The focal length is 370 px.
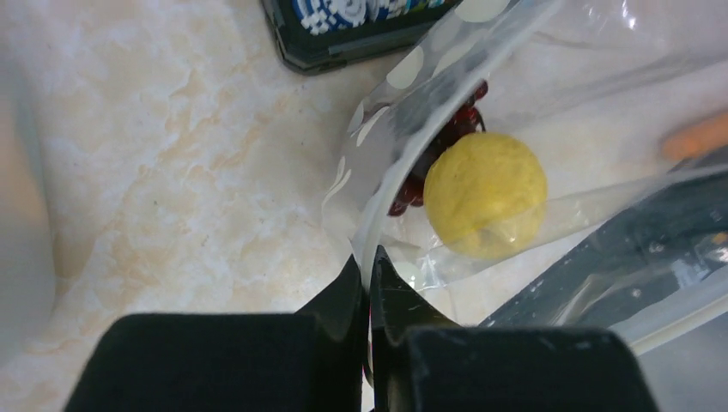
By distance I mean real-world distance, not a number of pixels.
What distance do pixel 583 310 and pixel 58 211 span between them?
46.3 centimetres

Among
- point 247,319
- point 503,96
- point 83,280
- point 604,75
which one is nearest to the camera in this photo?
point 247,319

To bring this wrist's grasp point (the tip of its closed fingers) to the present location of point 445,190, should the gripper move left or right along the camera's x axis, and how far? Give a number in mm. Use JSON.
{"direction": "right", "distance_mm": 43}

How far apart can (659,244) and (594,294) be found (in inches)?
3.78

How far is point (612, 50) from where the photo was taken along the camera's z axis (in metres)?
0.38

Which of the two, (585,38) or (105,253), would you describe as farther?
(585,38)

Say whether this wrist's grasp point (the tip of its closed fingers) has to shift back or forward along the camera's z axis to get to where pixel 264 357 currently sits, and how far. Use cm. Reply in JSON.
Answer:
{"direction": "back", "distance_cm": 11.7}

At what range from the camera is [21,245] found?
20.8 cm

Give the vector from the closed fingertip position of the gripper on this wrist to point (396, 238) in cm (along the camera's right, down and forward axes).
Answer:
(2.2, 0.8, 16.5)

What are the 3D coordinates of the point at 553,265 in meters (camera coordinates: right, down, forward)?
(0.183, 0.060, 0.369)

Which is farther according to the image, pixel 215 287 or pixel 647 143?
pixel 647 143

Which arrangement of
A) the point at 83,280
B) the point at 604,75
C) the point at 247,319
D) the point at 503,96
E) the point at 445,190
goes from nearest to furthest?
the point at 247,319 < the point at 445,190 < the point at 83,280 < the point at 503,96 < the point at 604,75

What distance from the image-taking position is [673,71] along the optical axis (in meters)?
0.40

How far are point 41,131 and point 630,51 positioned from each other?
20.81 inches

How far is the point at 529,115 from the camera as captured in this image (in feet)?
1.17

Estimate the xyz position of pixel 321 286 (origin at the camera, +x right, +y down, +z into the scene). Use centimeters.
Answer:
(-4.0, 6.6, 30.7)

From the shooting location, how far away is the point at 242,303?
291mm

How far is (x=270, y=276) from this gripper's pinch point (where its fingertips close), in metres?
0.17

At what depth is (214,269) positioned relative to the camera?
284 mm

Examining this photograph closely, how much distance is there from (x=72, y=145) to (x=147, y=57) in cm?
8.0

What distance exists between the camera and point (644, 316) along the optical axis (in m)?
0.39

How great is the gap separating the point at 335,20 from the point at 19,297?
0.825 feet

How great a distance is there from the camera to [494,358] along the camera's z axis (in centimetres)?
3.2

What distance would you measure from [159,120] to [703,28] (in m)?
0.56

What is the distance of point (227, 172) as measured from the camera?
28.4 cm

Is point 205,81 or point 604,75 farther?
point 604,75

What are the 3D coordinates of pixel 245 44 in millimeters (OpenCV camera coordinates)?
(-96, -125, 284)
